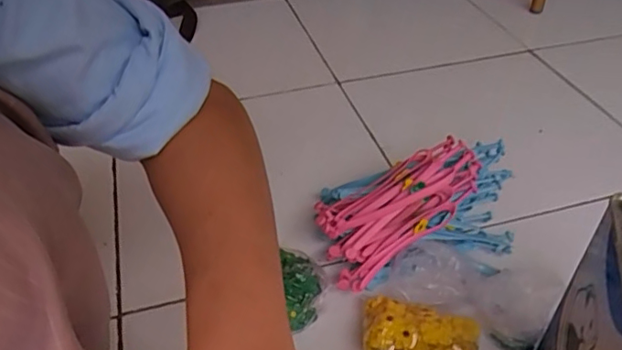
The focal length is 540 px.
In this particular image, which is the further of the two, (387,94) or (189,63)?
(387,94)

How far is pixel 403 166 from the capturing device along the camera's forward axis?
26.24 inches

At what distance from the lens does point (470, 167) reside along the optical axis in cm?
63.1

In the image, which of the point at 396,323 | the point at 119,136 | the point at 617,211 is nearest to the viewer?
the point at 119,136

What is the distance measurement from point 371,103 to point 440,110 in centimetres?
13.5

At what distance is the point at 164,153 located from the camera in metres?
0.29

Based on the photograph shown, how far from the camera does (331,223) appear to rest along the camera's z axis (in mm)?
627

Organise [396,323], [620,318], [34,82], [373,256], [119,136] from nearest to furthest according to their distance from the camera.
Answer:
[34,82] → [119,136] → [620,318] → [396,323] → [373,256]

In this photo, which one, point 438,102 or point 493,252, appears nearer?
point 493,252

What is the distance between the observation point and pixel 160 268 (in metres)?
0.67

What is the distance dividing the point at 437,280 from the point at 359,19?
0.71 meters

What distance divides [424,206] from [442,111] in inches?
17.93

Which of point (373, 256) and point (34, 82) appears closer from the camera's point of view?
point (34, 82)

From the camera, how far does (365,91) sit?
1081 millimetres

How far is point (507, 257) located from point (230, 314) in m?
0.52

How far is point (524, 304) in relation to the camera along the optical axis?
0.60 metres

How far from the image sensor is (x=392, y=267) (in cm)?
63.4

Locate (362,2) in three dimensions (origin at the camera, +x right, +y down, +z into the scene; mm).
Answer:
(112, -375, 1184)

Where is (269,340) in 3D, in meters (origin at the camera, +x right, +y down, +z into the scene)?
(-0.016, 0.065, 0.214)

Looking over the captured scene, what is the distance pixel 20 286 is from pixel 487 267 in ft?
1.77

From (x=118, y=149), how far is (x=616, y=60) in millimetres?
1112

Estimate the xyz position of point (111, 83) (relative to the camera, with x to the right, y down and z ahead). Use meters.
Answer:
(-0.099, -0.045, 0.271)

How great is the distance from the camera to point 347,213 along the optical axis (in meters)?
0.65
